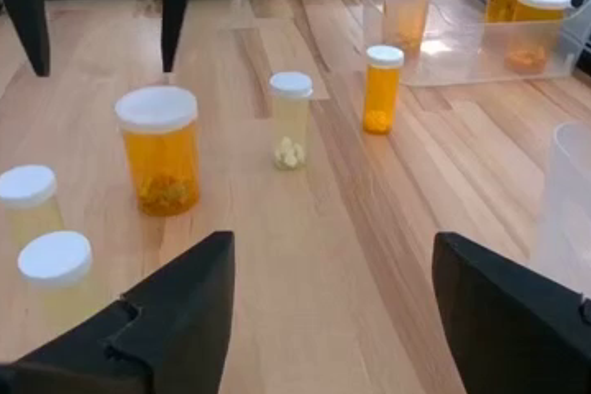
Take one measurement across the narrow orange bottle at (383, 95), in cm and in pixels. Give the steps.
Actual span ≈ 6.8 cm
Edges: (382, 135), (385, 45)
Span in pixels = √((385 - 382)² + (135 - 45)²) = 90 px
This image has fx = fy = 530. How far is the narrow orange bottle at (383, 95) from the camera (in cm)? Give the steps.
Depth = focal length · actual span / span in pixels = 530 · 6.8 / 90 = 40.0 cm
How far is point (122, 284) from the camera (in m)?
0.28
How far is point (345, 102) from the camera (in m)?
0.45
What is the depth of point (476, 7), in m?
0.64
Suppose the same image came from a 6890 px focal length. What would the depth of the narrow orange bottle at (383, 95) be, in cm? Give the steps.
Depth = focal length · actual span / span in pixels = 6890 · 6.8 / 90 = 520.6 cm
